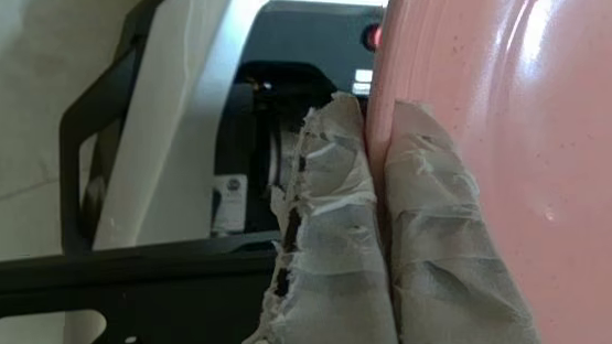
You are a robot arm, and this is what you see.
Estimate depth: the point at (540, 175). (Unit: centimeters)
roughly 16.9 centimeters
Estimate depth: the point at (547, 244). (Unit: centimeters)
roughly 17.3 centimeters
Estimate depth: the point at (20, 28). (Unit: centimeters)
roughly 79.4 centimeters
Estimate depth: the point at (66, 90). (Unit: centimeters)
roughly 82.9 centimeters
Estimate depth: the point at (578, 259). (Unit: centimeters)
roughly 17.7 centimeters
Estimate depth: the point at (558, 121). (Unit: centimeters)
roughly 16.7 centimeters
